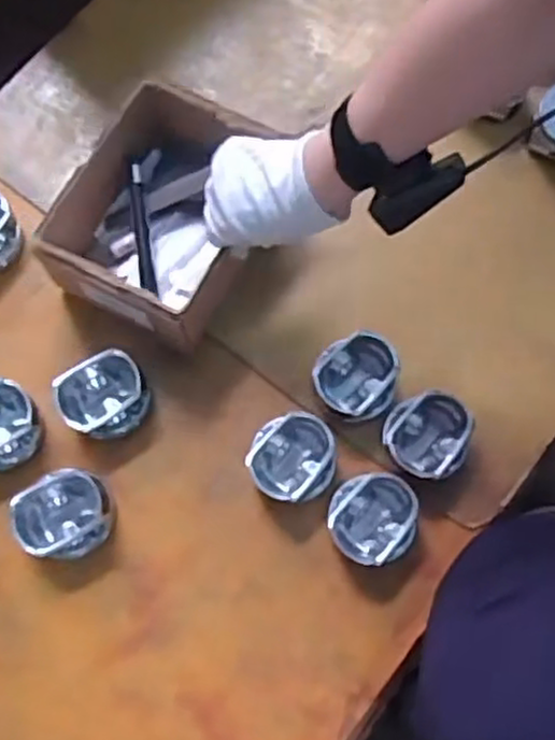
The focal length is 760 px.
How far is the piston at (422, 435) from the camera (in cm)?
67.5
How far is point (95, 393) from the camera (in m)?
0.652
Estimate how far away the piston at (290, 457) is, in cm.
66.0
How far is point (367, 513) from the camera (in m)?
0.638
